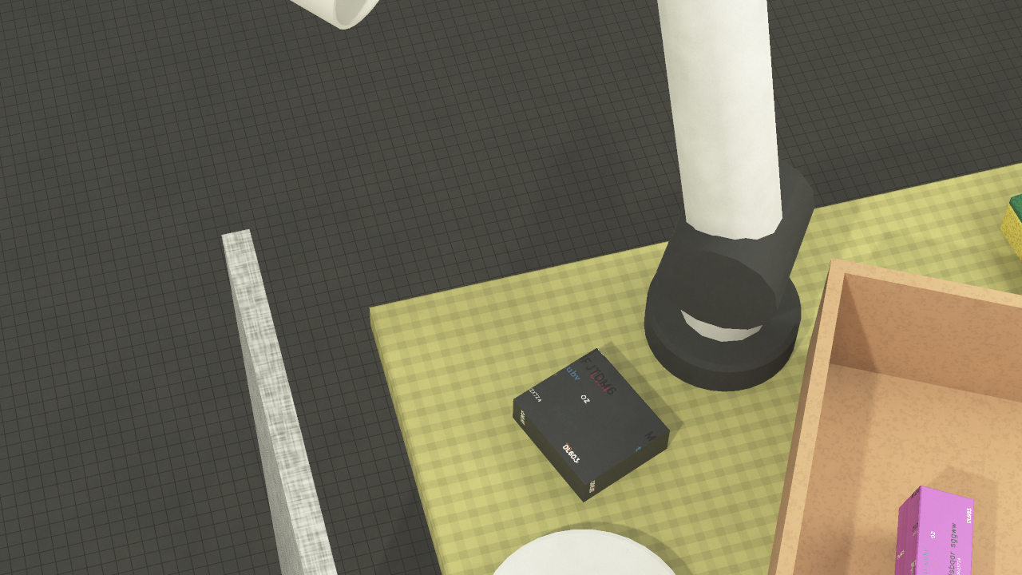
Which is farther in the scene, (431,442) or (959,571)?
(431,442)

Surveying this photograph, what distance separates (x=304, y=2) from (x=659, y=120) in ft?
4.543

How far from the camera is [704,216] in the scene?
1.361 m

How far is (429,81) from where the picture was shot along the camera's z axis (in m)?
2.690

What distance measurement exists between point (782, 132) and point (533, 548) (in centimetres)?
136.1

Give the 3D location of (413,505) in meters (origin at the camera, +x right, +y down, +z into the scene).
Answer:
(-0.113, 0.253, 2.333)

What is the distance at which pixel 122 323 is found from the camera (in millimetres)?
2467

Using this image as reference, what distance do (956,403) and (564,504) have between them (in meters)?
0.303

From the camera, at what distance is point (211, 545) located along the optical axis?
7.547 ft

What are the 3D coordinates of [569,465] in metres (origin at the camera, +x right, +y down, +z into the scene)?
(0.041, 0.126, 1.421)

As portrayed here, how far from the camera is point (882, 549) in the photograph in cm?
141.5

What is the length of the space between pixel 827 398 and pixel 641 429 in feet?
0.488

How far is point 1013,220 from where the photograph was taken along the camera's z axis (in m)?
1.549

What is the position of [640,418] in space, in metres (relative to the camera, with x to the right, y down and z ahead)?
(0.093, 0.094, 1.443)

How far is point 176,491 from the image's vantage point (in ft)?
7.673

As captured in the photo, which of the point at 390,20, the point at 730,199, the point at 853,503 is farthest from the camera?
the point at 390,20

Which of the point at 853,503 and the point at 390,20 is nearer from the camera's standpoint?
the point at 853,503

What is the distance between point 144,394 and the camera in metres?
2.411

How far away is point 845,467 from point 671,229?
112.7cm

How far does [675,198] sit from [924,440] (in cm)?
114.8

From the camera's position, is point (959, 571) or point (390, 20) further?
point (390, 20)

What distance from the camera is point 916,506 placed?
1.369 metres

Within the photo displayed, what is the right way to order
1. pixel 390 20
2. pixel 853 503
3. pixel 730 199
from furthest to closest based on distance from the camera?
pixel 390 20
pixel 853 503
pixel 730 199
